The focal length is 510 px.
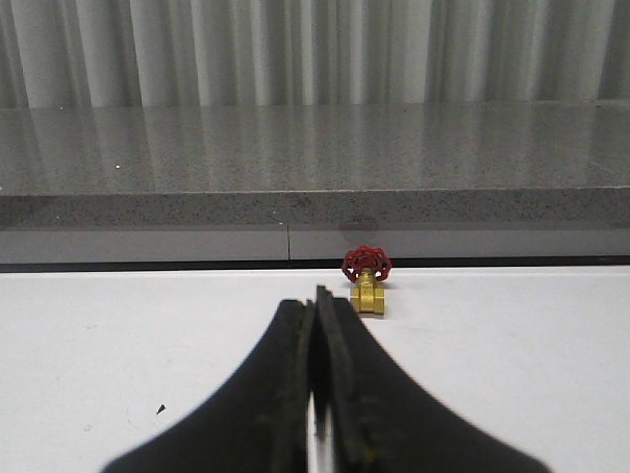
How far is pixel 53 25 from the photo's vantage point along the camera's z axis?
110.9 centimetres

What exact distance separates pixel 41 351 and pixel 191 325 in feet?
0.434

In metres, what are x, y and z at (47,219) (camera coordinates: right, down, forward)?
(-0.306, -0.020, 0.587)

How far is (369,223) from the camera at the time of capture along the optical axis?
578 mm

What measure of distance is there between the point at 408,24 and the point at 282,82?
0.298 meters

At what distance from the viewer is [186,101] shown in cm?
116.6

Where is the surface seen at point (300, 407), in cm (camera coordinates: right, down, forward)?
(-0.2, 2.5, 7.6)

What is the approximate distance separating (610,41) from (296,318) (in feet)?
4.065

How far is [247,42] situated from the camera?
1.091 metres

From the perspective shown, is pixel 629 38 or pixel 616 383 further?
pixel 629 38

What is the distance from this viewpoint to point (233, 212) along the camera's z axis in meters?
0.575

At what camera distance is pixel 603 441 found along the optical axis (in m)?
0.353

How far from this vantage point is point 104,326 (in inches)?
19.81

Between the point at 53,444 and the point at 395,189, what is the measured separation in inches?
15.29

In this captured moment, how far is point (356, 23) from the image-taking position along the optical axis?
41.42 inches

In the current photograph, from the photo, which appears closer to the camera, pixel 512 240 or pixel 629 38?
pixel 512 240

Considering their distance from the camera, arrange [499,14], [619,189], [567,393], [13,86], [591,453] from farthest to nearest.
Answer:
[13,86] → [499,14] → [619,189] → [567,393] → [591,453]

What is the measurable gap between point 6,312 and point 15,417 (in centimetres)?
18.0

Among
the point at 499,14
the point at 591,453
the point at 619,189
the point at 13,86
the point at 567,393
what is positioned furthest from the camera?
the point at 13,86

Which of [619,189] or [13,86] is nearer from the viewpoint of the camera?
[619,189]

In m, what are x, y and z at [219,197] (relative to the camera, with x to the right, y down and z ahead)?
(-0.107, -0.044, 0.567)

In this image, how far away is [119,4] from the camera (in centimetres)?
108.9
